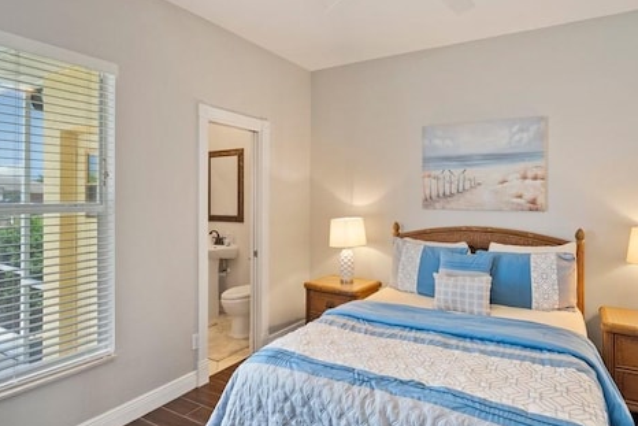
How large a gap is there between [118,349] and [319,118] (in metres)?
2.76

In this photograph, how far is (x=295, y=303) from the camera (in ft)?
13.8

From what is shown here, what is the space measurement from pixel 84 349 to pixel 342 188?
2.51m

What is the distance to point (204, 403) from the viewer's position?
295cm

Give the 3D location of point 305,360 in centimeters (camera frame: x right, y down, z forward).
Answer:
(-5, 68, 190)

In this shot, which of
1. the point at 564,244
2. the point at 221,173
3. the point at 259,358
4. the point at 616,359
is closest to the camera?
the point at 259,358

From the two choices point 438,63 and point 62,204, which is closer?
point 62,204

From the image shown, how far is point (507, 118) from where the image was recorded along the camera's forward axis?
3224 millimetres

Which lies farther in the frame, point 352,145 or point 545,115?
point 352,145

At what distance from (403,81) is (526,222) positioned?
168 cm

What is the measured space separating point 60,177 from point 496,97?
3160 mm

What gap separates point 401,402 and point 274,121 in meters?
2.87

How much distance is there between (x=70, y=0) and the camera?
92.0 inches

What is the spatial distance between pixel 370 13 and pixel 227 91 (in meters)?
1.29

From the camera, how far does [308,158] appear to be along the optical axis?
4305 millimetres

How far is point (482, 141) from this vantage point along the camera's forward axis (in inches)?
131

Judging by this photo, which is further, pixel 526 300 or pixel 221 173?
pixel 221 173

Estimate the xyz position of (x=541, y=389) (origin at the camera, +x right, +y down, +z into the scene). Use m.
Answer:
(0.90, 0.71, 1.60)

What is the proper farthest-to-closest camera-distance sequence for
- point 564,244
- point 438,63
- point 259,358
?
1. point 438,63
2. point 564,244
3. point 259,358

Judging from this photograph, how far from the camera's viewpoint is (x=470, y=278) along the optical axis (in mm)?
2675

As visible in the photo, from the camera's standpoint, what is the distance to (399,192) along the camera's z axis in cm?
377

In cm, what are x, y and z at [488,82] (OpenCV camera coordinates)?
(144, -110, 331)

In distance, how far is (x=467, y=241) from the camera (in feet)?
11.0
